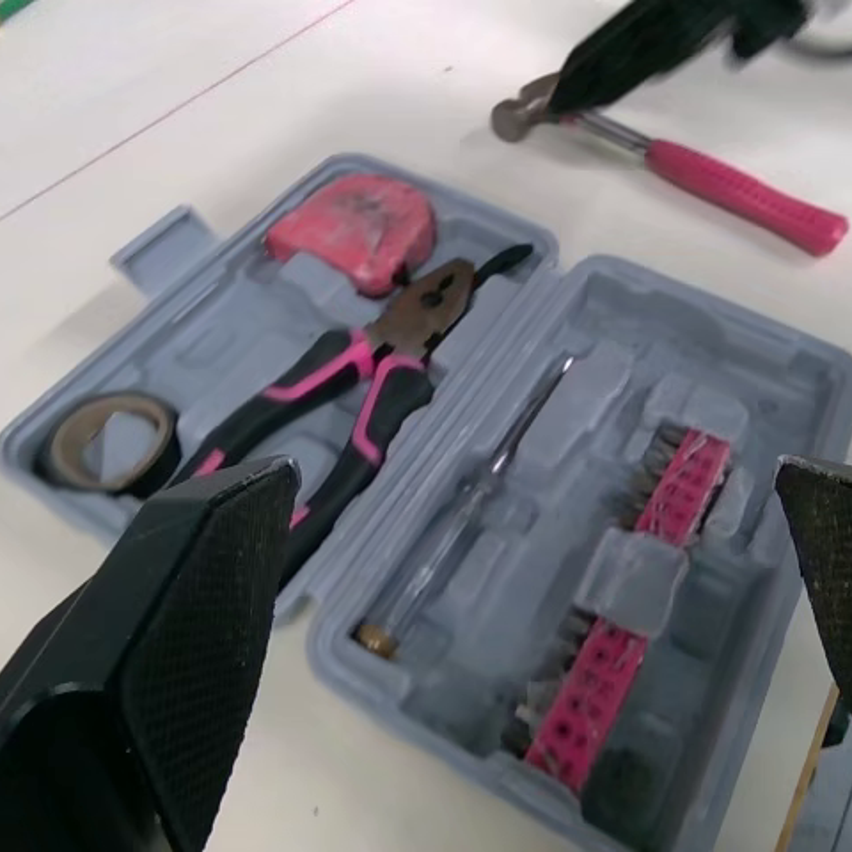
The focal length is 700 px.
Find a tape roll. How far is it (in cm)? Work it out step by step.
Pixel: (61, 460)
Opposite edges: (48, 434), (180, 450)
Apparent size = sqrt((180 - 48)**2 + (450 - 434)**2) = 133 px
Actual size ~ 4.6 cm
Distance from the camera = focal length * actual size / apparent size = 700 * 4.6 / 133 = 24.2 cm
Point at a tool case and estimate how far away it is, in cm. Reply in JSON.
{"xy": [673, 355], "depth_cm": 27.2}
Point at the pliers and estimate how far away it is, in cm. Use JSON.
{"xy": [389, 350], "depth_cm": 26.6}
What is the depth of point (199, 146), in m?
0.354
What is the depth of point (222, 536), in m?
0.074
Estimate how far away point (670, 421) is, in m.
0.247
